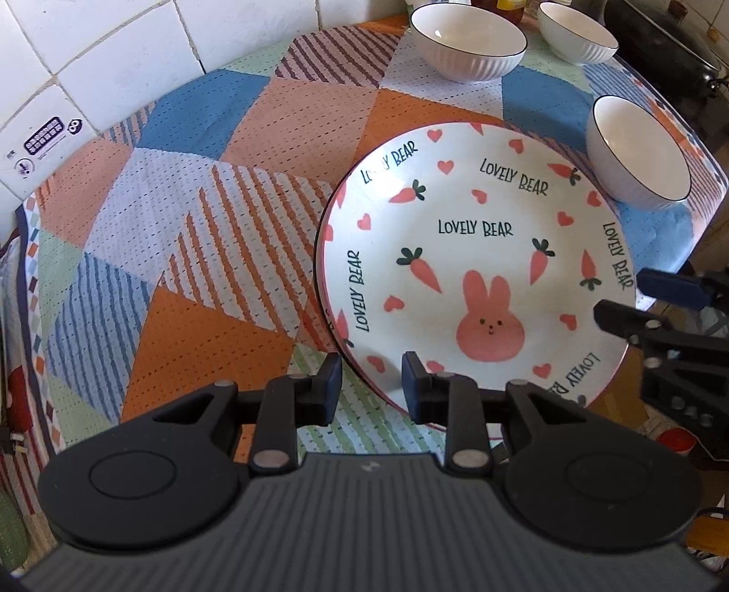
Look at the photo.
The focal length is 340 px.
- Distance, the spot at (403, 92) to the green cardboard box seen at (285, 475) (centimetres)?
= not visible
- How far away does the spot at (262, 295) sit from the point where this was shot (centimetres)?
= 22.9
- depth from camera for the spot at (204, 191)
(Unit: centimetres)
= 26.0
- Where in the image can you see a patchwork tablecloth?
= (192, 237)
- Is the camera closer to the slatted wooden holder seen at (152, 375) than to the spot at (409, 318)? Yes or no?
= can't see any slatted wooden holder
